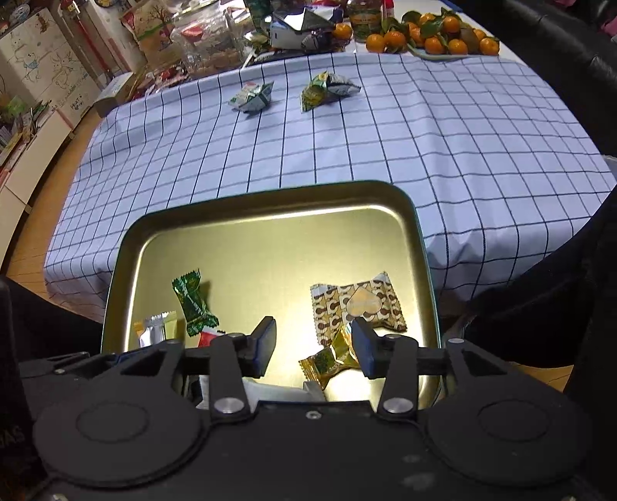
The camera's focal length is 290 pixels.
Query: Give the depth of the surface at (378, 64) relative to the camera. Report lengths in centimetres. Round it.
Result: Estimated at 40 cm.
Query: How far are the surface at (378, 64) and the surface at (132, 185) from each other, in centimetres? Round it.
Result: Looks like 45 cm.
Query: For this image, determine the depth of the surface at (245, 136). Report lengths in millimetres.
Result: Depth: 373 mm.
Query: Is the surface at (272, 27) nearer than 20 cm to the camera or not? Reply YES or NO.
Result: NO
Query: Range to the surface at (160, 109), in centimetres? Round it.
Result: I'd say 43 cm.
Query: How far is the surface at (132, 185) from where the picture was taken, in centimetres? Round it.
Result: Its depth is about 39 cm.
